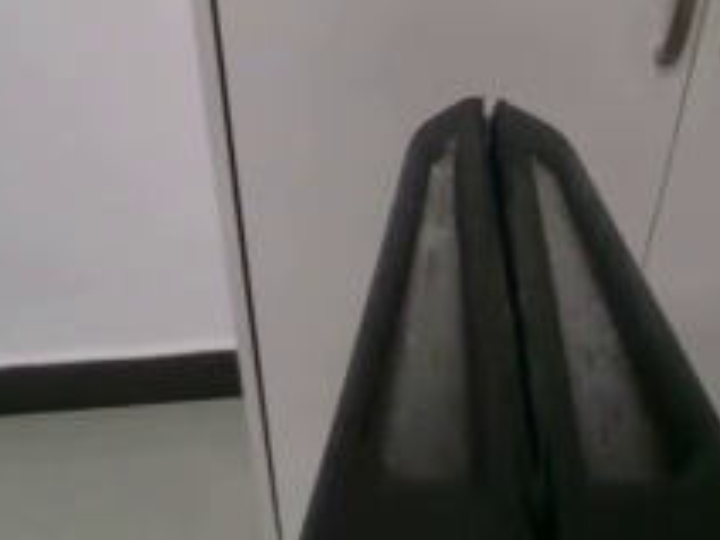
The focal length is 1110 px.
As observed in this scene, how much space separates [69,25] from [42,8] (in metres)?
0.023

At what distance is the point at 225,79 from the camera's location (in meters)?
0.533

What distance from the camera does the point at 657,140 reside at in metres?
0.610

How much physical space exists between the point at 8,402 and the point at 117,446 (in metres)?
0.119

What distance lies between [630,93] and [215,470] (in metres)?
0.674

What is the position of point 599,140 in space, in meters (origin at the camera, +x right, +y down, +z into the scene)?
(0.132, -0.071, 0.602)

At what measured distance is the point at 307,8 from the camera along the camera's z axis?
513 millimetres

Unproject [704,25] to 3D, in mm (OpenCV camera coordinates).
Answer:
(176, -125, 554)

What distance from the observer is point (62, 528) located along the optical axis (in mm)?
1087

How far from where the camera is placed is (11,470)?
44.16 inches

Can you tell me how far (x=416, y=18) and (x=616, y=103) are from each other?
0.128 meters

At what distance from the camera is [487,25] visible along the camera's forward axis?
53.6 cm

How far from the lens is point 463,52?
0.546 metres

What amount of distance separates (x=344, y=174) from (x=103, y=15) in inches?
13.20

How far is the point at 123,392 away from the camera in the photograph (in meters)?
1.150

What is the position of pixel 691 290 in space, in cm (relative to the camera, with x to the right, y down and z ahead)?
(21.2, 1.2, 70.6)

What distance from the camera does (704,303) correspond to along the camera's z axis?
0.722 m
